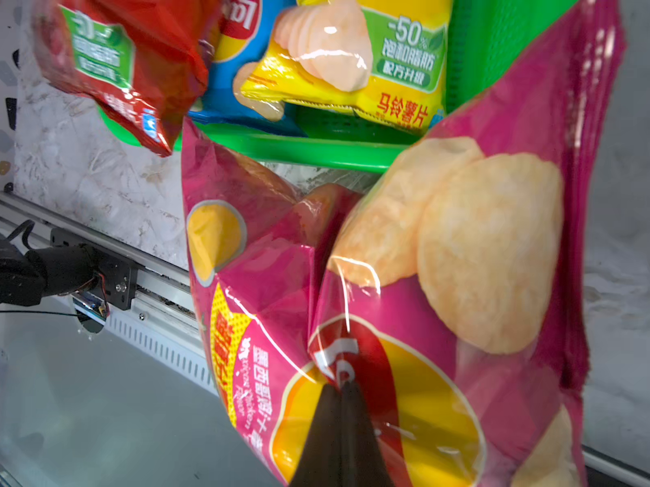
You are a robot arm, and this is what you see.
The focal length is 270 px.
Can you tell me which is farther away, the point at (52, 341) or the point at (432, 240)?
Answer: The point at (52, 341)
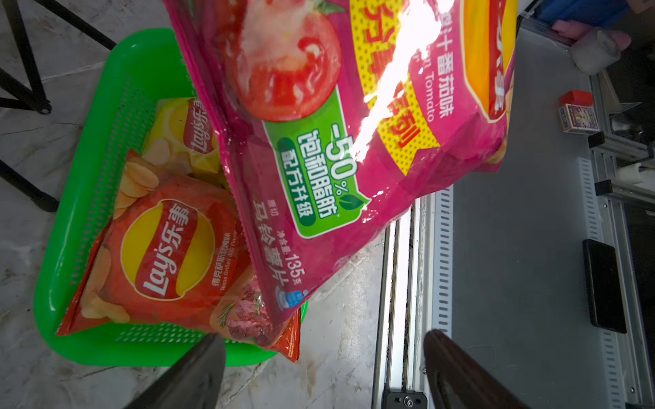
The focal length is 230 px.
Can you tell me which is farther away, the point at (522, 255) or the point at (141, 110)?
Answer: The point at (522, 255)
